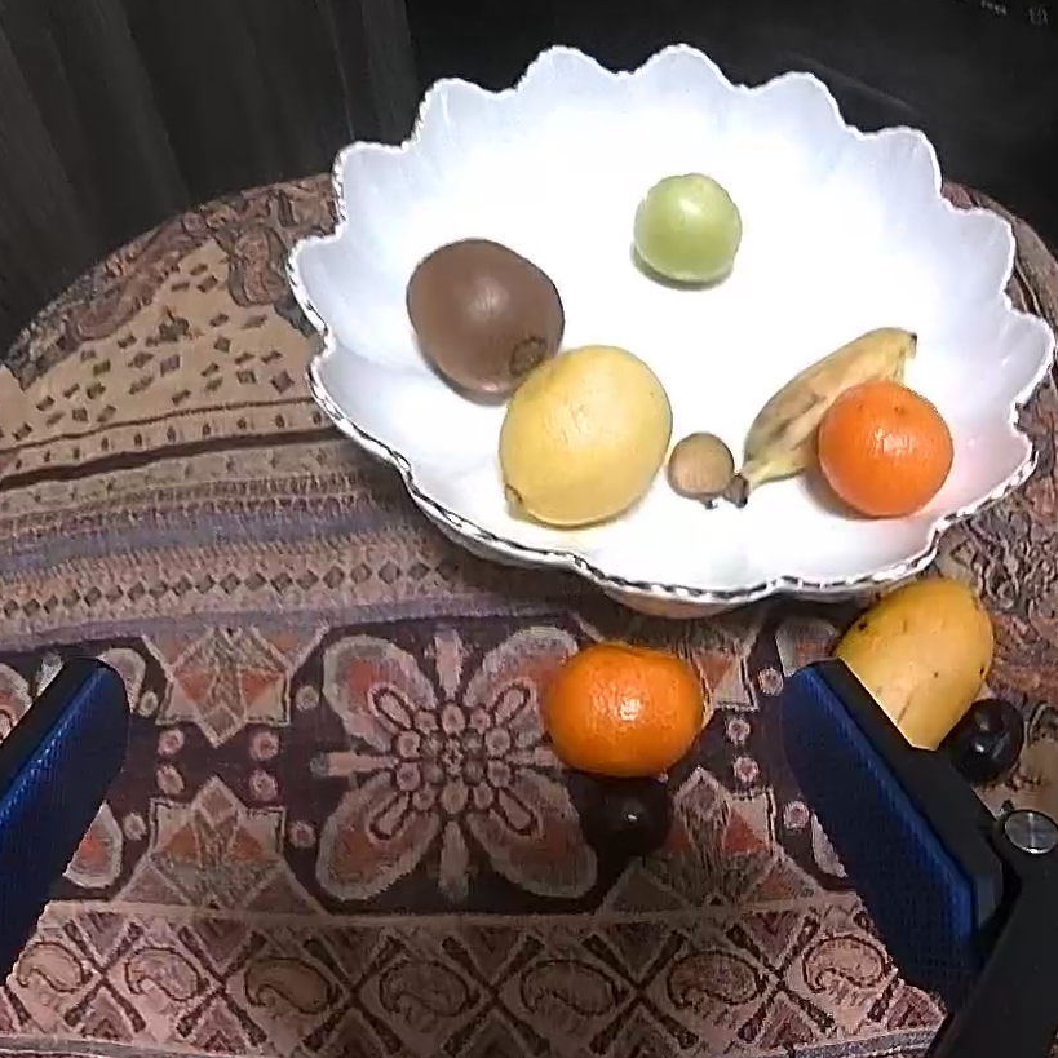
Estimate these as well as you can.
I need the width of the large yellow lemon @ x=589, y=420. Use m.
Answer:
Around 0.054 m
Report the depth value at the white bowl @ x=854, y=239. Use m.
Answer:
Around 0.321 m
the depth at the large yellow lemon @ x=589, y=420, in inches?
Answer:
Around 9.5 in
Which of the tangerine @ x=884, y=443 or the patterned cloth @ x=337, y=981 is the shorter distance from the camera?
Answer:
The patterned cloth
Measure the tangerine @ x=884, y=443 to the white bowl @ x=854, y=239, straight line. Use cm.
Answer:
Around 13.7 cm
